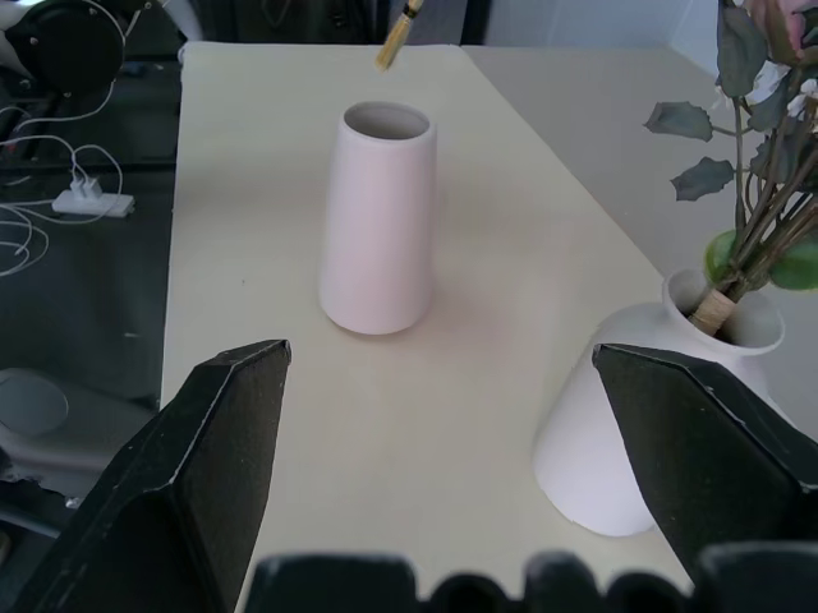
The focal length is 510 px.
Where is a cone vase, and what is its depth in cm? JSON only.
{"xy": [377, 217], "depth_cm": 28.4}
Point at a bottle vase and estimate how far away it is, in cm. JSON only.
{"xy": [589, 441], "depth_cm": 23.7}
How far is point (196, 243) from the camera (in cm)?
39.4
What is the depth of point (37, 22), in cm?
27.8
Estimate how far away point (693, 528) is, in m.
0.074
